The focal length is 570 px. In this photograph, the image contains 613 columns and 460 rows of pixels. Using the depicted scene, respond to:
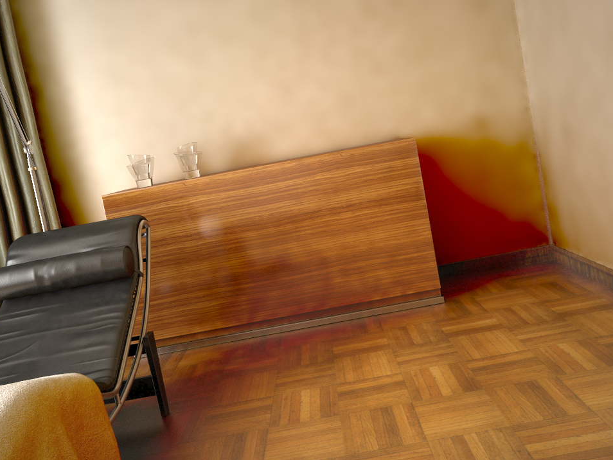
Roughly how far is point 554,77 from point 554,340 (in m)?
1.41

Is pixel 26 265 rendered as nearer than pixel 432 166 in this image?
Yes

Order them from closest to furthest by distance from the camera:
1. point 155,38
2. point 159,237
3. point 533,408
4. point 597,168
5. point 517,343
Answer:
point 533,408 → point 517,343 → point 597,168 → point 159,237 → point 155,38

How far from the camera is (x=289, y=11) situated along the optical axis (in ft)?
10.7

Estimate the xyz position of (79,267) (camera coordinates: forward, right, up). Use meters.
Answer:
(2.26, -0.89, -0.15)

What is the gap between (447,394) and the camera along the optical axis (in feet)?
6.81

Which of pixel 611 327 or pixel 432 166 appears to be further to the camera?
pixel 432 166

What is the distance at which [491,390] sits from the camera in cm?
205

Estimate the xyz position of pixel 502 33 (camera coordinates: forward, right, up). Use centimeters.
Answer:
(326, 116, 116)

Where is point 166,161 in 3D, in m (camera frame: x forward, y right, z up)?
(3.39, -0.84, 0.41)

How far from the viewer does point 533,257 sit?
11.4 feet

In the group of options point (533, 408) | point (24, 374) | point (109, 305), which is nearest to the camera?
point (533, 408)

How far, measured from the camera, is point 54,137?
3.37 metres

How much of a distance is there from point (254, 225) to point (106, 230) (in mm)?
808

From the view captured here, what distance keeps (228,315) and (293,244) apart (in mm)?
515

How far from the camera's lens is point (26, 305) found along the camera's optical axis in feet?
7.61

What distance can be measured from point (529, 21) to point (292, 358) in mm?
2239

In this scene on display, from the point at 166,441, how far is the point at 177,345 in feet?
3.28

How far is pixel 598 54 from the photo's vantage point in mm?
2469

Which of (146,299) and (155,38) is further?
(155,38)

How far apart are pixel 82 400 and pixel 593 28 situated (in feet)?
8.18

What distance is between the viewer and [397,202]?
2.98 m

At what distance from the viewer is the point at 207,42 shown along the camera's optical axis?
3278 millimetres
